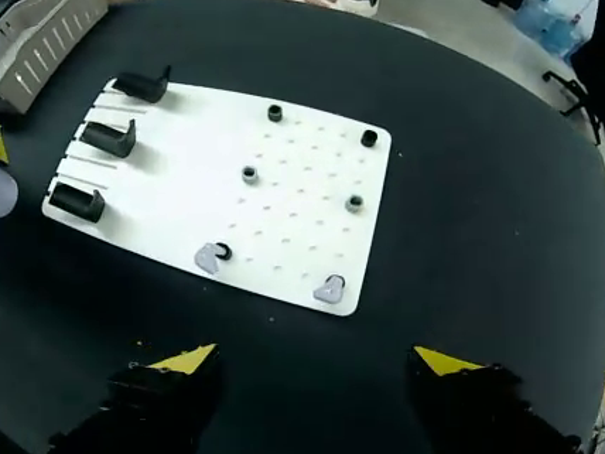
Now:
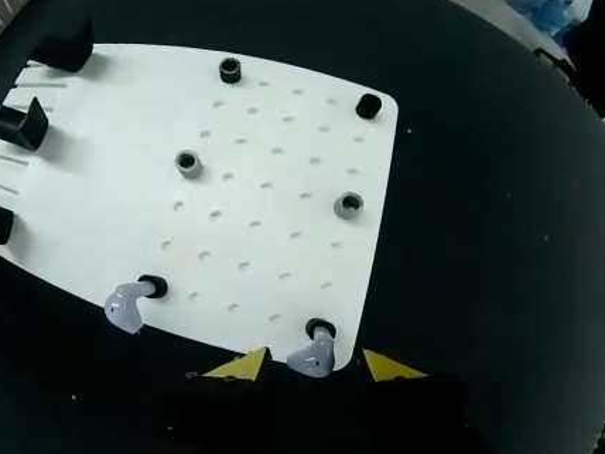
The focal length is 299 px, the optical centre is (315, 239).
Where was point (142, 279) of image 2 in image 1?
[217, 244]
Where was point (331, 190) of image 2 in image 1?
[343, 194]
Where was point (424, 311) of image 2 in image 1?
[410, 280]
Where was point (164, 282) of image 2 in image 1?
[230, 250]
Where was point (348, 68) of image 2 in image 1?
[356, 110]
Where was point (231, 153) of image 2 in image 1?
[277, 169]
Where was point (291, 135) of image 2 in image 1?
[317, 158]
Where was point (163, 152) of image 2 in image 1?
[228, 165]
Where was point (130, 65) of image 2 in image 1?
[196, 102]
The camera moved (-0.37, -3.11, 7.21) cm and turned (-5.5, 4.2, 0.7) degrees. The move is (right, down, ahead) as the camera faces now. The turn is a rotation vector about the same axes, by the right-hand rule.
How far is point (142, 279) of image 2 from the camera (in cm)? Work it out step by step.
Match in image 1: (217, 244)
Lens distortion: too large to triangulate
Depth by eye: about 11.7 cm
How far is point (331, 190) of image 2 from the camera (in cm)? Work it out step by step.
Match in image 1: (343, 194)
Lens distortion: small
Corrected for the turn = (343, 194) rotated by (5.5, -4.2, -0.7) degrees = (321, 164)
Shift in y = 164 - 190 = -26 px
Pixels from centre = 164 - 239 = -75 px
Depth = (focal length * move down - pixels from centre * move ahead) / shift = (299 * (-3.11) - (-75) * 7.21) / (-26) = (-929.89 - (-540.75)) / (-26) = -389.14 / (-26) = 15.0 cm
